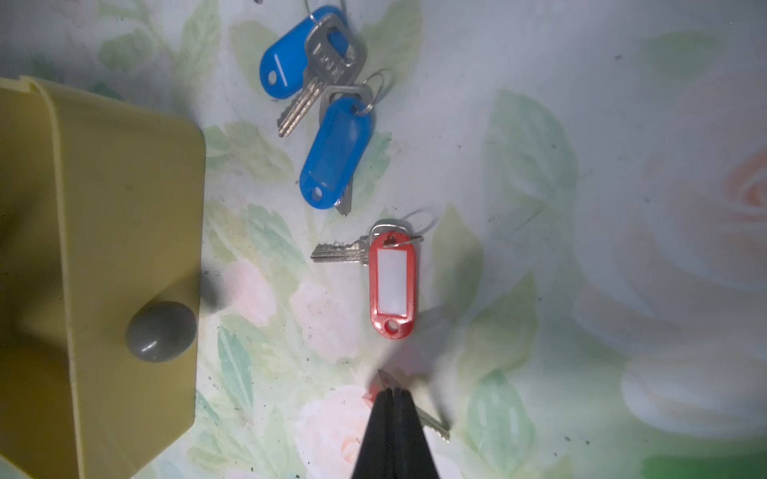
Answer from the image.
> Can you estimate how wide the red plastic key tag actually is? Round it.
2 centimetres.
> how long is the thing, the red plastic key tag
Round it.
5 centimetres.
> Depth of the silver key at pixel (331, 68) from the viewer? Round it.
12 centimetres.
